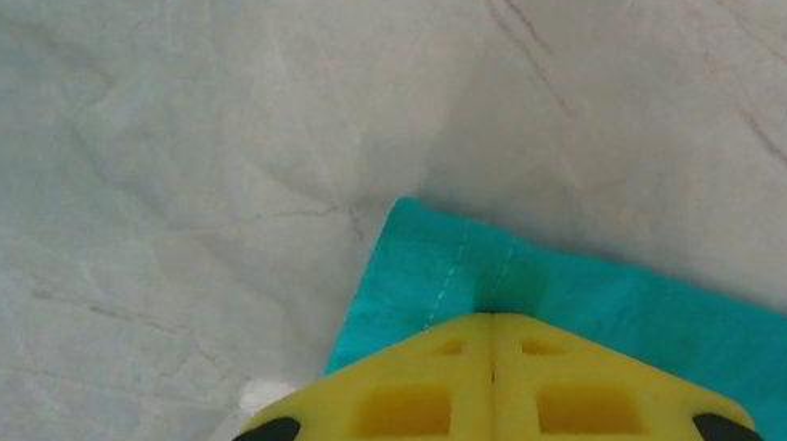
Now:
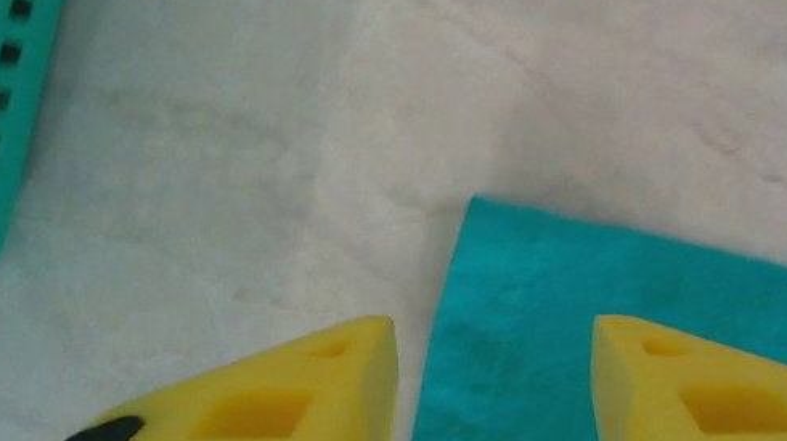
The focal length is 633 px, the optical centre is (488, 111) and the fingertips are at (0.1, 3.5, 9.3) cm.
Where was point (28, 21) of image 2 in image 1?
out of view
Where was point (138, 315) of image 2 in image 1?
out of view
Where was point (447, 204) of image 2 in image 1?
[362, 196]
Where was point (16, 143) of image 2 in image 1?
out of view
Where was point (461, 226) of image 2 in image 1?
[381, 230]
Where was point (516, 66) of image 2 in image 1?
out of view
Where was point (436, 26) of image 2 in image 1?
out of view
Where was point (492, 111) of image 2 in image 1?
[441, 62]
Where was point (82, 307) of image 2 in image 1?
out of view
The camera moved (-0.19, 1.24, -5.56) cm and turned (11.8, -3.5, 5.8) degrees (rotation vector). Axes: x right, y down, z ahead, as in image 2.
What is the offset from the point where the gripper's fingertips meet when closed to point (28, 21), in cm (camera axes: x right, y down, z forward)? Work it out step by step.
Same point in image 1: out of view, so can't triangulate
Depth by eye ≈ 14.2 cm
Right of the camera ≈ -10.5 cm
Down from the camera ≈ -2.0 cm
Offset = (right, down, depth) − fingertips = (-10.5, -2.0, 14.2) − (0.1, 3.5, 9.3) = (-10.6, -5.5, 4.9) cm
Between the fingers? no
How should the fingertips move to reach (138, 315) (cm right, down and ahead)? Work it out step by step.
Same point in image 1: out of view, so can't triangulate
Depth by eye ≈ 15.5 cm
Right of the camera ≈ -8.7 cm
Down from the camera ≈ 5.1 cm
Offset = (right, down, depth) − fingertips = (-8.7, 5.1, 15.5) − (0.1, 3.5, 9.3) = (-8.8, 1.6, 6.2) cm
Between the fingers? no
